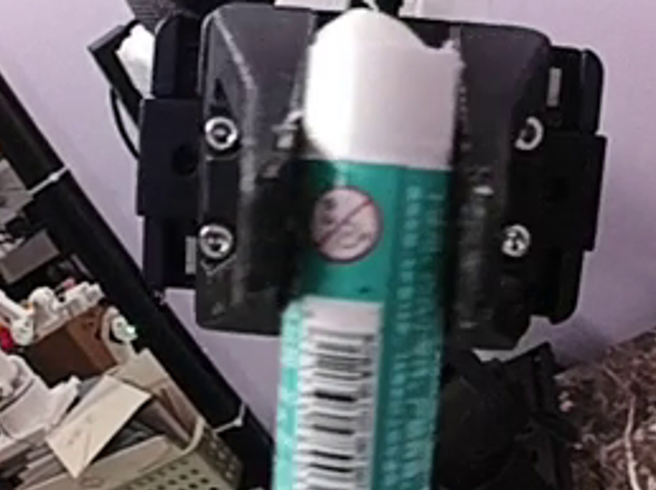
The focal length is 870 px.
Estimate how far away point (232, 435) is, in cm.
81.0
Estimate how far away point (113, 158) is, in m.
0.715
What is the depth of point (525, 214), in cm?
18.3
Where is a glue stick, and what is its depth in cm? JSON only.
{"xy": [359, 382], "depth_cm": 11.5}
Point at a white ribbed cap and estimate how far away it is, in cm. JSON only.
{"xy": [382, 90], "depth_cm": 11.3}
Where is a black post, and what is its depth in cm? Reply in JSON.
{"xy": [82, 229], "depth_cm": 72.8}
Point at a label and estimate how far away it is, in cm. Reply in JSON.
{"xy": [364, 311], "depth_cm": 11.4}
